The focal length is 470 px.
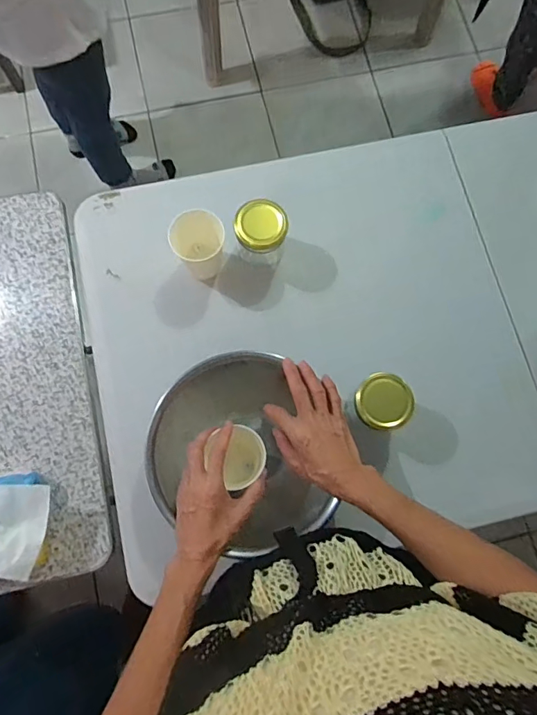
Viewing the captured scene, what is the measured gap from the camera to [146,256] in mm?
683

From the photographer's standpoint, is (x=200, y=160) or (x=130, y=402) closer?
(x=130, y=402)

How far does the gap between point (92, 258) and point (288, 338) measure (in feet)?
1.009

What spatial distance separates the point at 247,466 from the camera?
1.989 feet

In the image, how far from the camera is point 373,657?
0.940ft

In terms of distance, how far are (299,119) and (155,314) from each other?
1.172 metres

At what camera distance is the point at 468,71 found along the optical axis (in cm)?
150.8

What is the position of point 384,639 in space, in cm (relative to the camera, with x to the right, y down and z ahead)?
(7.4, 18.2, 30.0)

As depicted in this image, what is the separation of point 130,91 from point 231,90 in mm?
334

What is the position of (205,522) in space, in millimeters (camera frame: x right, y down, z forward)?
(-68, 176, 496)

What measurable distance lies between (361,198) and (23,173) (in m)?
1.294

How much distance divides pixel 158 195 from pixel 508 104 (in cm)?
130.0

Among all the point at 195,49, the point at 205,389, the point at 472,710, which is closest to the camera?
the point at 472,710

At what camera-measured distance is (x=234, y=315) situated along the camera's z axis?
675mm

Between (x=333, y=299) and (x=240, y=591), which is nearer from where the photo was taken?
(x=240, y=591)

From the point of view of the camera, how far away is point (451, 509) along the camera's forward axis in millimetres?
614

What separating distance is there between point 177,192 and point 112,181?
29.00 inches

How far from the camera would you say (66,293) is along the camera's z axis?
2.367ft

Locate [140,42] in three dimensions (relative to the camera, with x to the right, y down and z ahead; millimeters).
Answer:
(-435, -1073, 1583)

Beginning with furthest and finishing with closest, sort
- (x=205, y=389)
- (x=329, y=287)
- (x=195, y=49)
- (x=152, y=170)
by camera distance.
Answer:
(x=195, y=49) > (x=152, y=170) > (x=329, y=287) > (x=205, y=389)

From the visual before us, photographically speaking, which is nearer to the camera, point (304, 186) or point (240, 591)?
point (240, 591)

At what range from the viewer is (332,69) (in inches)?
62.27

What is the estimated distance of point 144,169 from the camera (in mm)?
1408
